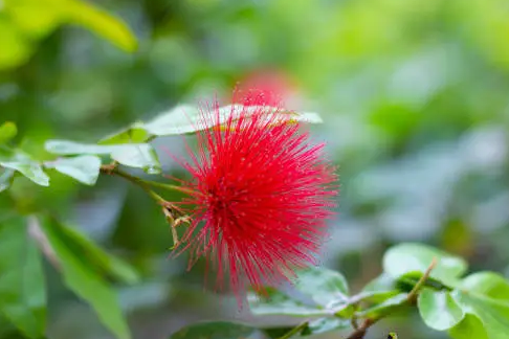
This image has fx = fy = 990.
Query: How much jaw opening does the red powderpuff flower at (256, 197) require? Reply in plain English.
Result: It's about 5.2 cm across.
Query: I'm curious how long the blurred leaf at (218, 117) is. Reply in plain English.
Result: Probably 5.6 cm.
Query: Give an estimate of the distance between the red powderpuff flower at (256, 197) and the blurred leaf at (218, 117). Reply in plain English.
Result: Looks like 2.8 cm.
